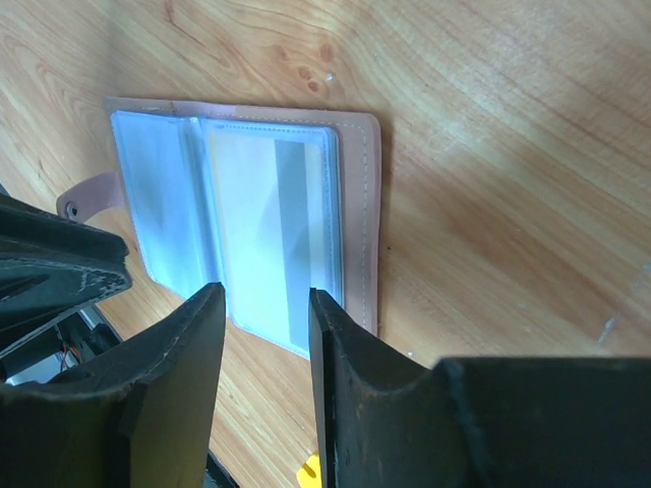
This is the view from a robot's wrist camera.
Comparing how far the spot at (602, 187) and the spot at (521, 391) are from the camera, the farther is the spot at (602, 187).
The vector from the spot at (548, 314) to the spot at (309, 198) has a length of 79 millimeters.
The front-to-back separation from the spot at (611, 114) back to the spot at (309, 198) is 52 millimeters.
Relative to the camera, the spot at (249, 366) sits at a depth of 229 millimeters.
Measured in 3D, the distance from the spot at (521, 391) to the spot at (602, 187) is 90 millimeters.
Measured point to point, the spot at (598, 64) and the spot at (611, 114) are 11 millimeters apart.
The spot at (548, 314) lies at roughly 125 millimeters from the camera.
